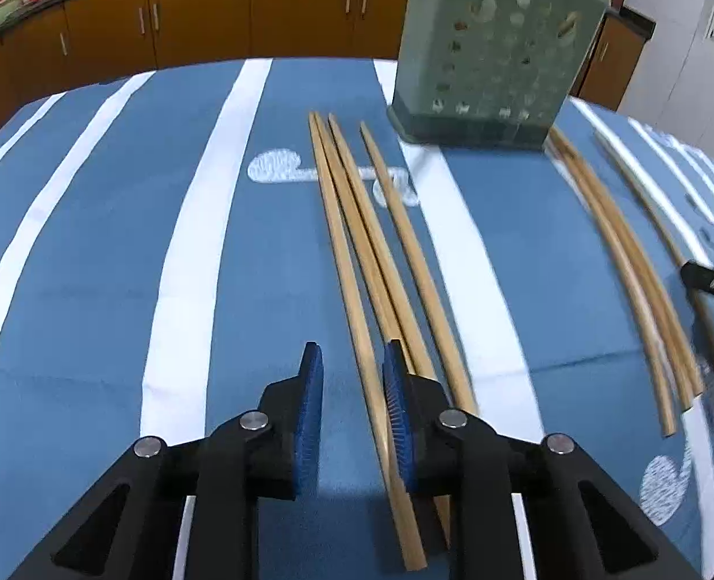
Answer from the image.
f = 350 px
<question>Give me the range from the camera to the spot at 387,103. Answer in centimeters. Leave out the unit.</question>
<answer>26</answer>
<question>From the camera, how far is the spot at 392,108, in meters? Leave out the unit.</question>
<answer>0.24</answer>
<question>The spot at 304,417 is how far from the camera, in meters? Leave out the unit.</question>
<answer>0.08</answer>
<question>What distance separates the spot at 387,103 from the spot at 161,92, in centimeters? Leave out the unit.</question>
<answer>21</answer>
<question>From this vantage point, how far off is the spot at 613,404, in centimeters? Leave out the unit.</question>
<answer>13</answer>
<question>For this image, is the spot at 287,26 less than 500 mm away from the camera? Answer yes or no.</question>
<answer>no</answer>
